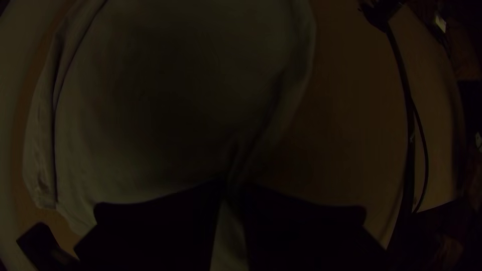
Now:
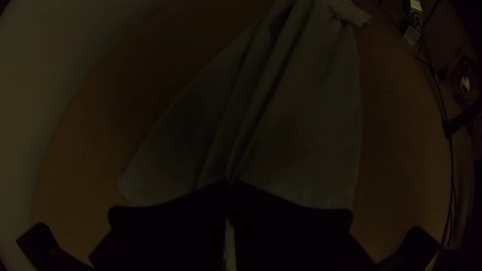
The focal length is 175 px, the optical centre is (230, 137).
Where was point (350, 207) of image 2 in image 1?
[91, 159]
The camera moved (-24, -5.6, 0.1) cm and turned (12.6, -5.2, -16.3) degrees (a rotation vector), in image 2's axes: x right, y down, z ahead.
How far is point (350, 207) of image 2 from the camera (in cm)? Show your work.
Match in image 1: (91, 159)
Lens distortion: too large to triangulate
Depth by eye ~ 13.0 cm
